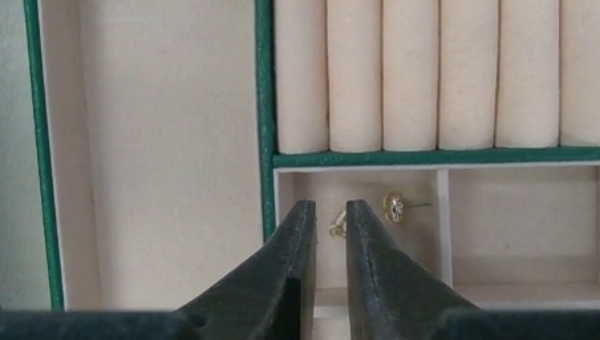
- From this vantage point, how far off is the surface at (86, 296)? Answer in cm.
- 18.5 cm
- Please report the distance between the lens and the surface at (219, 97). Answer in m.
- 0.176 m
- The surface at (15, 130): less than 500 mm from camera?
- Yes
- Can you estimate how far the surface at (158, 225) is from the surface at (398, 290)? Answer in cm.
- 11.5 cm
